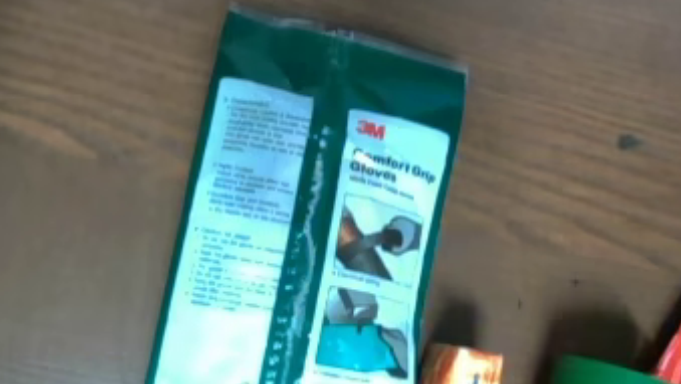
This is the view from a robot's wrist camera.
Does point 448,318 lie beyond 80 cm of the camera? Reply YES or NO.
NO
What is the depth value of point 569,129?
Roughly 41.5 cm
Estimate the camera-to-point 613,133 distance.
Roughly 42.0 cm
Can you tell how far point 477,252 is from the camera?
Roughly 39.0 cm
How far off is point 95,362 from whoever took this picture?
Roughly 34.2 cm
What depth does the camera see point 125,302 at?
Roughly 35.0 cm
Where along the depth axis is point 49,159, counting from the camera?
Roughly 35.6 cm
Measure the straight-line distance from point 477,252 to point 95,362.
Roughly 22.4 cm
